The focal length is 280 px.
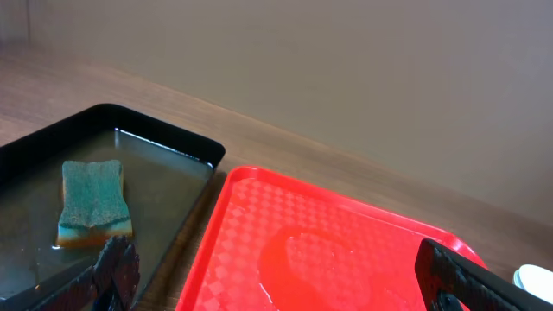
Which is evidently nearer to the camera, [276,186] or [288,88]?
[276,186]

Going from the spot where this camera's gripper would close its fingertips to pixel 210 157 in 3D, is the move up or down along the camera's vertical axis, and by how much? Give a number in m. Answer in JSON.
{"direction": "up", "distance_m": 0.032}

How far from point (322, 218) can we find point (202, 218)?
0.553 ft

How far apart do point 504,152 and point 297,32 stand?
0.518m

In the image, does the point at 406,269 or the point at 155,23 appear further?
the point at 155,23

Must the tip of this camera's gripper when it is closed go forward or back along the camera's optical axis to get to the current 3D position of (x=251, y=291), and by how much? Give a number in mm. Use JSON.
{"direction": "forward", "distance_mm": 171}

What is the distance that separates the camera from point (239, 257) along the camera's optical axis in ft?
0.965

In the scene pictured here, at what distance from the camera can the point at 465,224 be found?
0.542 m

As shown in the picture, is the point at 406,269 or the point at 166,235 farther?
the point at 406,269

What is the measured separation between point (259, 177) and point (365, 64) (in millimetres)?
316

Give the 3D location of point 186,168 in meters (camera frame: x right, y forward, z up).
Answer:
(-0.124, 0.380, -0.017)

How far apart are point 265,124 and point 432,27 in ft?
1.200

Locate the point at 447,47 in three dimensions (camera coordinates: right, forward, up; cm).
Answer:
(31.6, 51.9, 20.4)

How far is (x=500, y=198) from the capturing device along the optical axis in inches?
26.11

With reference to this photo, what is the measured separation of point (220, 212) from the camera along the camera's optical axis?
0.327 metres

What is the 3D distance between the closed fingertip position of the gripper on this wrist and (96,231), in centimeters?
21.6

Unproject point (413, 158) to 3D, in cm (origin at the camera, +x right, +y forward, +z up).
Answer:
(30.8, 63.3, -0.5)

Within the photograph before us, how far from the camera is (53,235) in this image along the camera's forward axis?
0.239 m

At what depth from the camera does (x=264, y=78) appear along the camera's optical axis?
57.6 centimetres

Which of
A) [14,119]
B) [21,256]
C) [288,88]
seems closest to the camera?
[21,256]

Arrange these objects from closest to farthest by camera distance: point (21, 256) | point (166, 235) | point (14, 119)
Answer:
1. point (21, 256)
2. point (166, 235)
3. point (14, 119)

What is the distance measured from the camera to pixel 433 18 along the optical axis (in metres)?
0.499

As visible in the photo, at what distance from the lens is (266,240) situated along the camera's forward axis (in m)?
0.325

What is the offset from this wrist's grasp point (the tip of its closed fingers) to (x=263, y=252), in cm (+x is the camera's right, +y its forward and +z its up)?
(-1.5, 21.4, -7.3)

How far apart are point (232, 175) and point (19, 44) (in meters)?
0.529

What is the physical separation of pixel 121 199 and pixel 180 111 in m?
0.294

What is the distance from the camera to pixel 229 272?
0.274m
